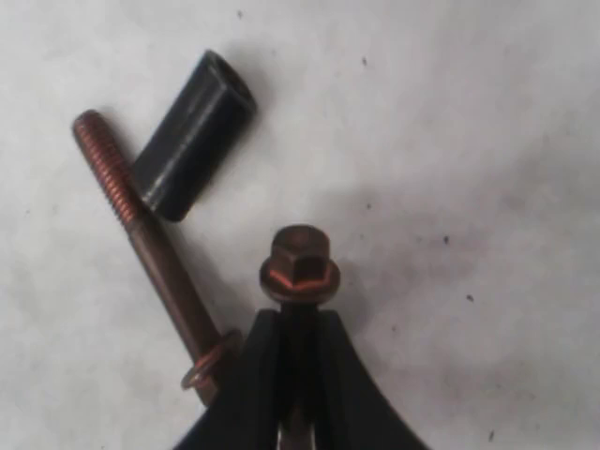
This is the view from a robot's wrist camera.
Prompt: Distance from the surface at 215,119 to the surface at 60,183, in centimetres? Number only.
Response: 5.9

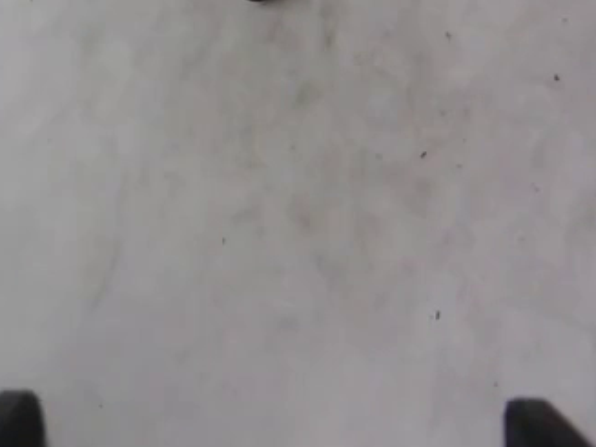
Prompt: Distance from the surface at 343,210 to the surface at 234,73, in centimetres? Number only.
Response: 6.0

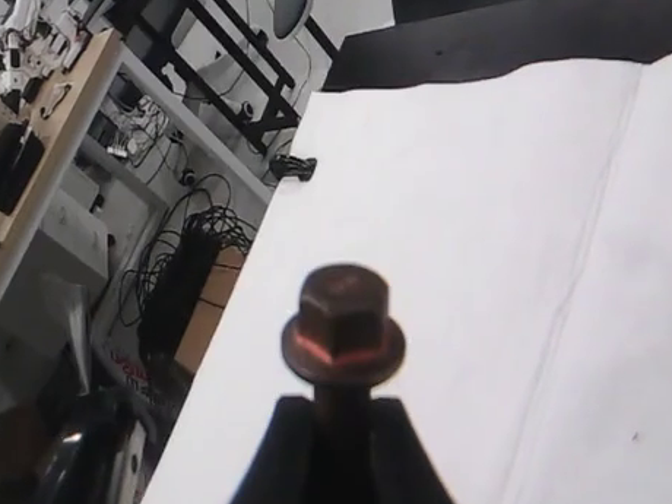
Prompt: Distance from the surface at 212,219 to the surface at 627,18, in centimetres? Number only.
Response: 131.2

